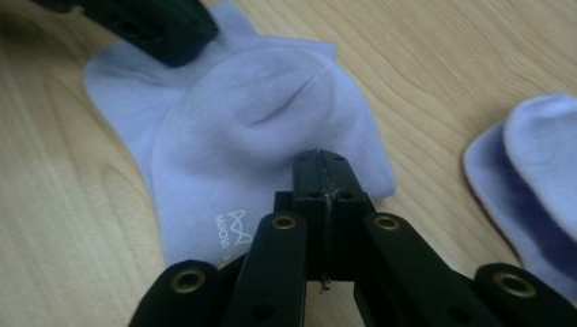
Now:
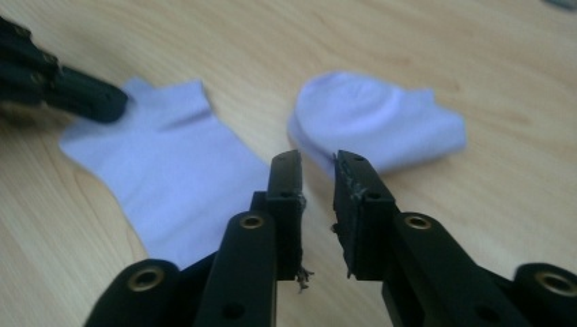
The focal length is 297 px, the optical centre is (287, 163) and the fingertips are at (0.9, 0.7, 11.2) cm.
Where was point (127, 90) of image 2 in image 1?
[217, 21]
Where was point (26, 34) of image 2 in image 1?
out of view
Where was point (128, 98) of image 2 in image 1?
[217, 35]
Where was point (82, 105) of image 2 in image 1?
[144, 27]
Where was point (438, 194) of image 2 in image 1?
out of view
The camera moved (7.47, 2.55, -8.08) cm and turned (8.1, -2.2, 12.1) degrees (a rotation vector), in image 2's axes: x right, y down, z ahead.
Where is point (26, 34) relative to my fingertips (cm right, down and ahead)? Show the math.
In image 1: out of view, so can't triangulate
Depth ≈ 17.9 cm
Right of the camera ≈ -15.9 cm
Down from the camera ≈ -7.8 cm
From the fingertips = (right, down, depth) - fingertips = (-15.9, -7.8, 17.9) - (0.9, 0.7, 11.2) = (-16.8, -8.5, 6.7) cm
Would closing now pinch that exact spot? no
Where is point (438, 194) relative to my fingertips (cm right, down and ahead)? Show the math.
In image 1: out of view, so can't triangulate
Depth ≈ 17.8 cm
Right of the camera = (x - centre x) · depth / focal length = (438 - 287) · 17.8 / 297 = 9.0 cm
Down from the camera = (y - centre y) · depth / focal length = (194 - 163) · 17.8 / 297 = 1.9 cm
From the fingertips = (right, down, depth) - fingertips = (9.0, 1.9, 17.8) - (0.9, 0.7, 11.2) = (8.1, 1.2, 6.6) cm
Would closing now pinch that exact spot? no
